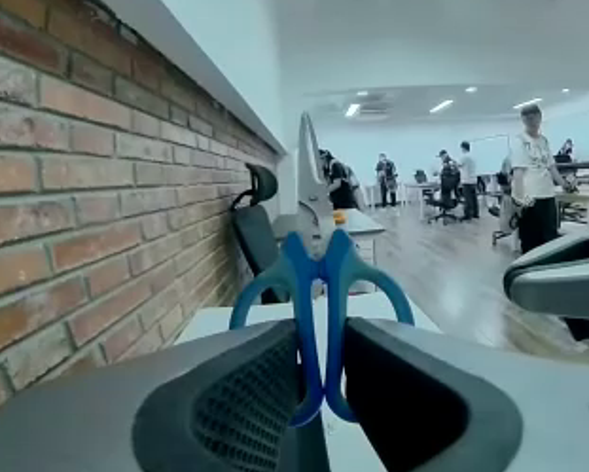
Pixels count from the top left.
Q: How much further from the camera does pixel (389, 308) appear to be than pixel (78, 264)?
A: Approximately 13.5 inches
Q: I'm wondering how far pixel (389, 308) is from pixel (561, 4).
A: Approximately 206.8 inches
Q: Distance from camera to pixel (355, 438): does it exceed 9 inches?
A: Yes
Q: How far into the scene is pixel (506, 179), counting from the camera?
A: Approximately 92.0 inches
